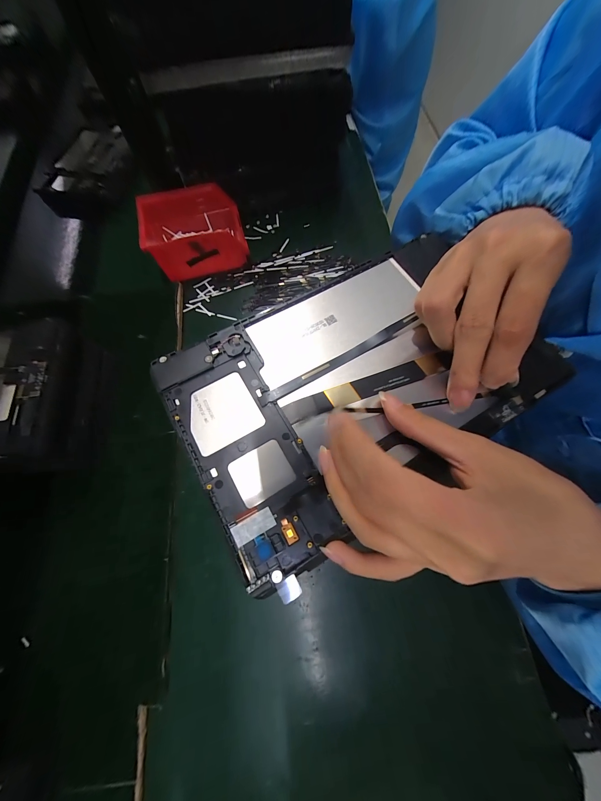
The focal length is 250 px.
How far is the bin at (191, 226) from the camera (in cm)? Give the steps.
Edges: (139, 243), (241, 223)
Physical span ≈ 16.2 cm
Apparent span = √((241 − 139)² + (243 − 223)²) = 104 px
Distance = focal length × physical span ÷ apparent span = 250 × 16.2 ÷ 104 = 38.9 cm
